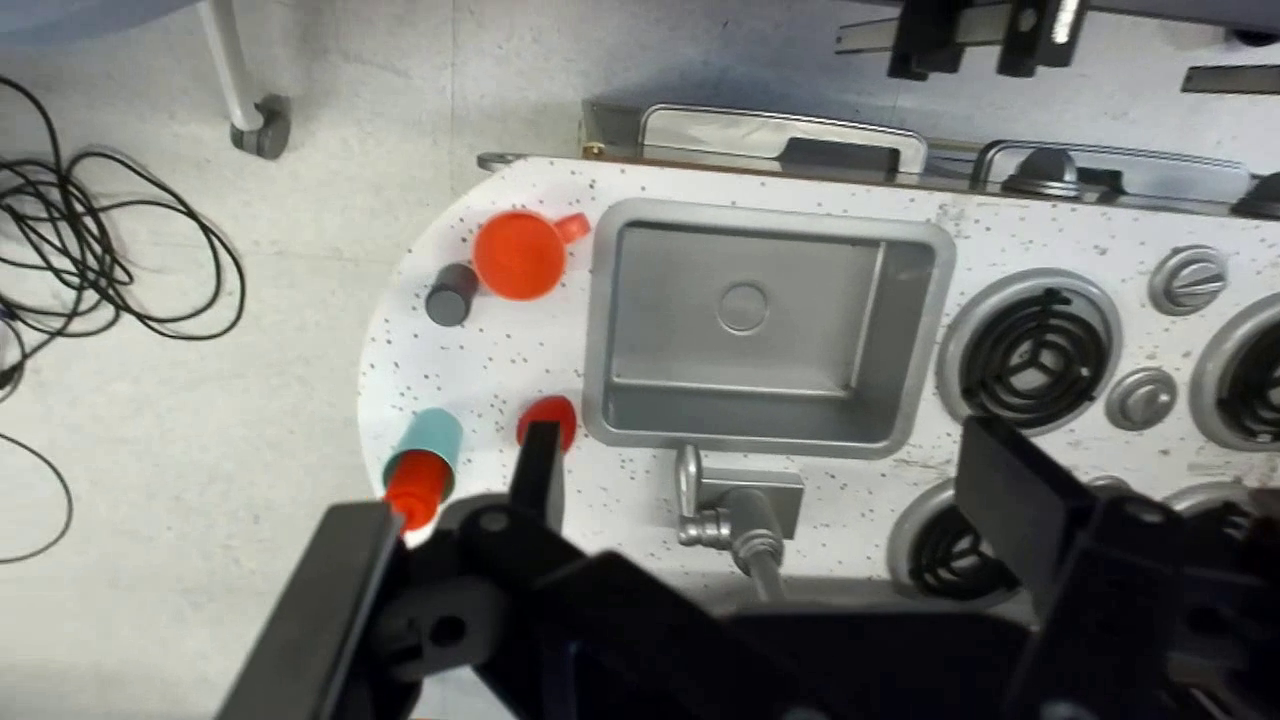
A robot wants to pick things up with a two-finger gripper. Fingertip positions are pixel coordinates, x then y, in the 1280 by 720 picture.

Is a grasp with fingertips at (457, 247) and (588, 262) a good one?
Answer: No

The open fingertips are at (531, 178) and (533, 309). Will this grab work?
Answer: Yes

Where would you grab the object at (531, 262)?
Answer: [[464, 222], [580, 265]]

